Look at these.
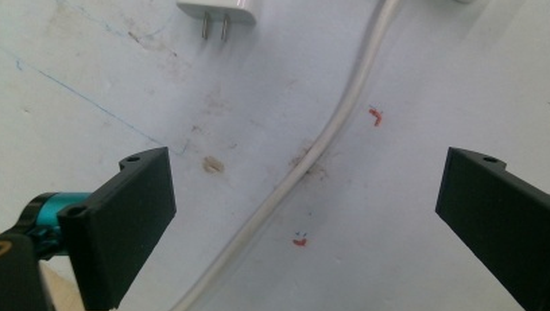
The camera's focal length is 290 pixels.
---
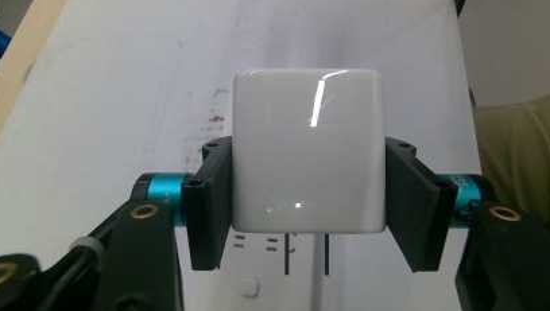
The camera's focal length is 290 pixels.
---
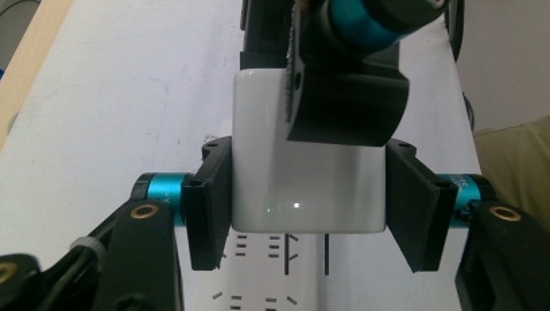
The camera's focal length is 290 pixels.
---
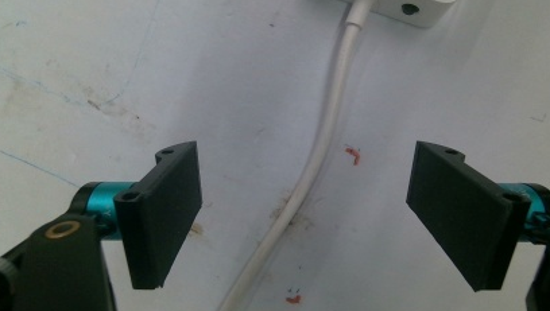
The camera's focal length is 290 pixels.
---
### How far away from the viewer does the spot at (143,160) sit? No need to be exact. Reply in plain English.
I'd say 193 millimeters.

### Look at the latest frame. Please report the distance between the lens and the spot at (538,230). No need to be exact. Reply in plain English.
The spot at (538,230) sits about 73 millimeters away.

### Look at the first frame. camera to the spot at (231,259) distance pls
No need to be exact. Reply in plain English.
It's roughly 206 millimeters from the lens.

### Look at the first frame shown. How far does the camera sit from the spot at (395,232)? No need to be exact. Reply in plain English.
I'd say 189 millimeters.

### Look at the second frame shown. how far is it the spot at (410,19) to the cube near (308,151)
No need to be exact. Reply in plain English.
Just about 298 millimeters.

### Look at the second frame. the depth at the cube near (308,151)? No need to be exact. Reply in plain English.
Estimated at 85 millimeters.

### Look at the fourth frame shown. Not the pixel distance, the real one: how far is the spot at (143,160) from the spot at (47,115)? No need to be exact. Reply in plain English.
Around 77 millimeters.

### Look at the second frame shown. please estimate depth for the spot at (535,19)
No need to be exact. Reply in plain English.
Looks like 1023 millimeters.

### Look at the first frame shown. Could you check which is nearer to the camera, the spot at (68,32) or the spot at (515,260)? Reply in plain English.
The nearer one is the spot at (515,260).

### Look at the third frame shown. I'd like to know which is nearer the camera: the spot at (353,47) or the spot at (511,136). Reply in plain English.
The spot at (353,47) is the nearer one.

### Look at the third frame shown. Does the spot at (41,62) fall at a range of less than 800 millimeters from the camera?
yes

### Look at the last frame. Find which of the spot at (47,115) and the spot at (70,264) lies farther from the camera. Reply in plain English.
The spot at (47,115) is more distant.

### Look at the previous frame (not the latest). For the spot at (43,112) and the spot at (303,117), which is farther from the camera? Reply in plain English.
The spot at (43,112) is further away.

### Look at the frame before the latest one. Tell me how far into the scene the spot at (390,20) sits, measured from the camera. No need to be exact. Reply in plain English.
Looks like 65 millimeters.

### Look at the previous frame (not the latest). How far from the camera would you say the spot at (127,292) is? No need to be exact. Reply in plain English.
Maybe 48 millimeters.

